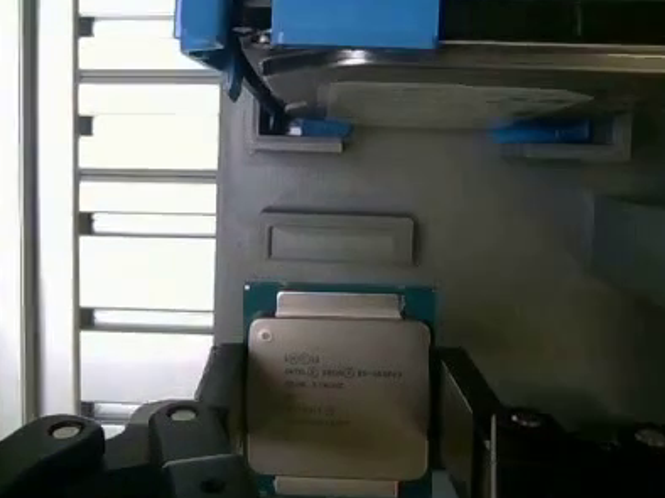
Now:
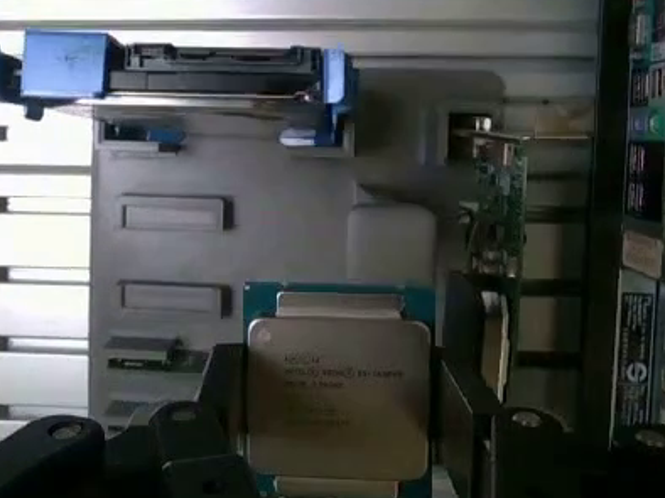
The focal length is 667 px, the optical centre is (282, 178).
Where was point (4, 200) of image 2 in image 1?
[88, 216]
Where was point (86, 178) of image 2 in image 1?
[210, 187]
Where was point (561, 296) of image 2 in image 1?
out of view
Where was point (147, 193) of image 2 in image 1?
[302, 209]
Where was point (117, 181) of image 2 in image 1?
[256, 192]
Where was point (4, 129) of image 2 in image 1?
[89, 120]
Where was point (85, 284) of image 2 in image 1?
[204, 332]
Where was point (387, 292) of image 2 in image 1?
on the gripper
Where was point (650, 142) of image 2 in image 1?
out of view
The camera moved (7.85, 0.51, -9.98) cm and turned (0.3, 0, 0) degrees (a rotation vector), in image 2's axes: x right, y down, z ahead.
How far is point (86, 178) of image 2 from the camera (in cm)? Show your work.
Same point in image 1: (210, 187)
Lens distortion: small
With the camera's turn undone = (210, 187) rotated by (-0.3, 0, 0) degrees = (210, 190)
Shift in x = 210 - 86 = 124 px
Pixels from centre = 210 - 282 = -72 px
Depth = (focal length · move right - pixels from centre · move ahead) / shift = (667 · 7.85 - (-72) · (-9.98)) / 124 = (5235.95 - 718.56) / 124 = 4517.39 / 124 = 36.4 cm
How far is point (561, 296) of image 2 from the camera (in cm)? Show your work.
Same point in image 1: out of view, so can't triangulate
Estimated depth ≈ 35.0 cm
